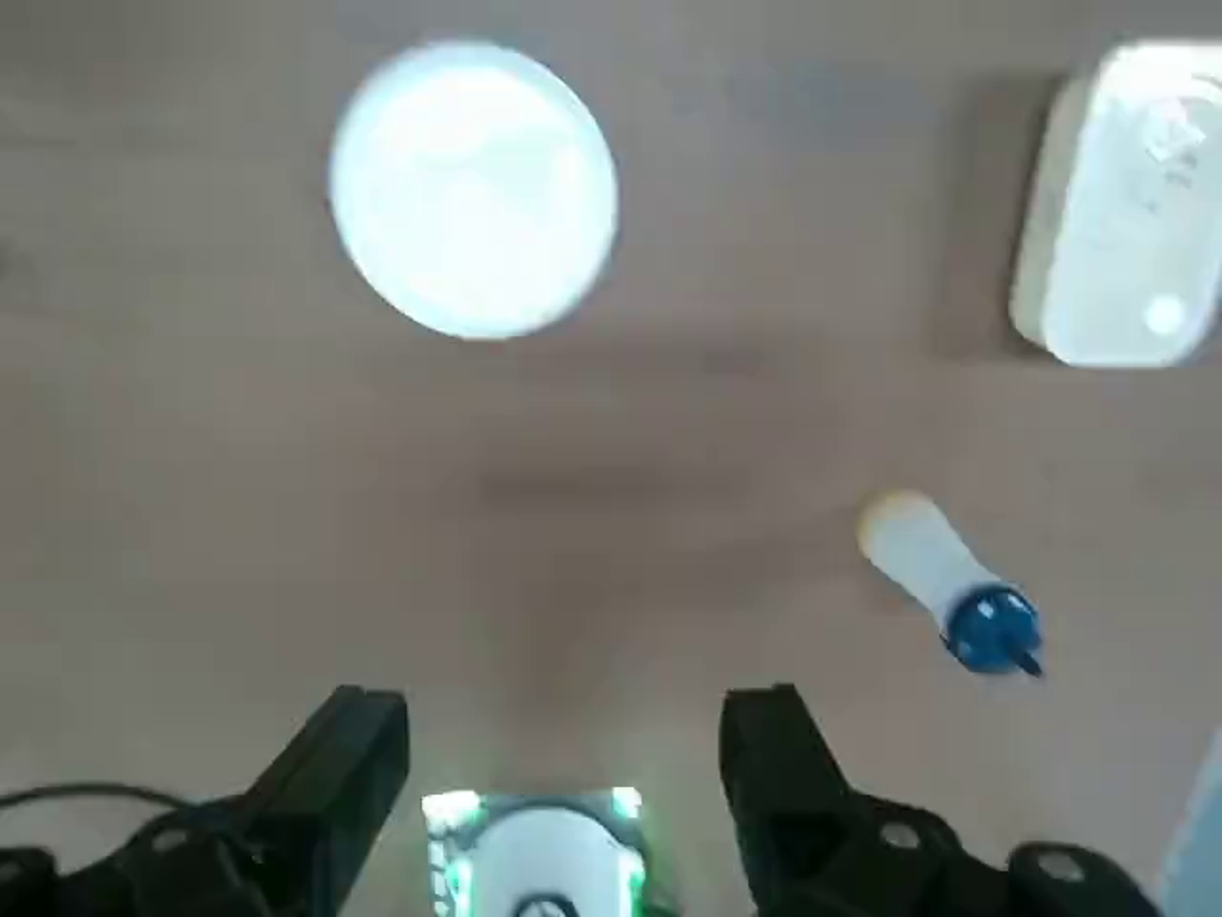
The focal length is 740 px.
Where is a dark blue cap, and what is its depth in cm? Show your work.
Location: (995, 639)
Edges: (948, 629), (1039, 629)
Apparent size = 1039 − 948 = 91 px
Actual size ≈ 5.6 cm
Distance from the camera = focal length × actual size / apparent size = 740 × 5.6 / 91 = 45.5 cm
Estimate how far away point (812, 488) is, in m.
0.601
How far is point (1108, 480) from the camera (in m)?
0.616
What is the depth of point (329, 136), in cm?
48.7
